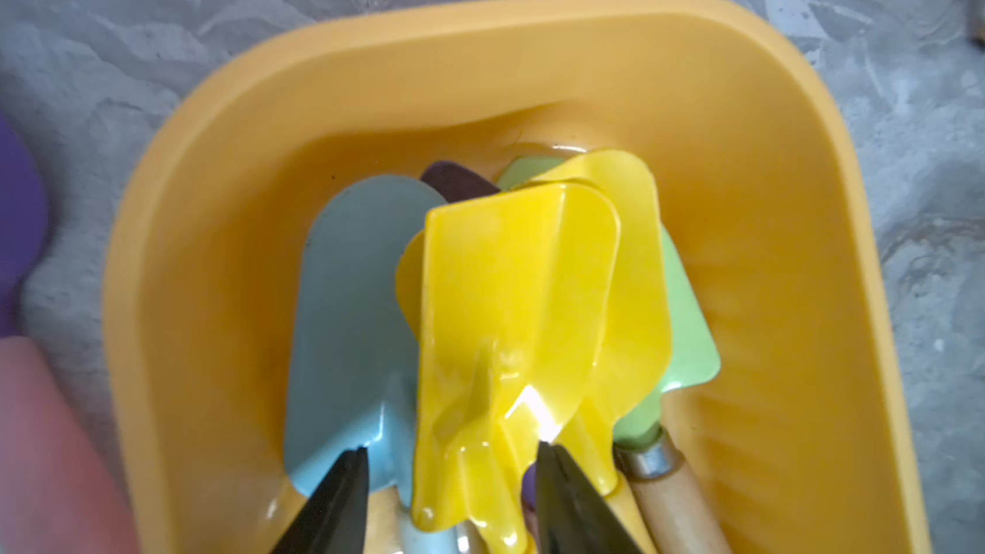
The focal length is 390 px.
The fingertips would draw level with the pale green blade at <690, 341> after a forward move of 4.3 cm.
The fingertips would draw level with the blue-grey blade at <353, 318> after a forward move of 1.8 cm.
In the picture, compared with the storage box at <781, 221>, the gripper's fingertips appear lower.
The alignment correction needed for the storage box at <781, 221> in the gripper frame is 9.3 cm to the right and 4.2 cm up.
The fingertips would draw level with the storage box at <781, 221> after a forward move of 3.9 cm.
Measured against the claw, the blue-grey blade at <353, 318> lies left.
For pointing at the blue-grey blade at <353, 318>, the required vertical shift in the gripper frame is up.
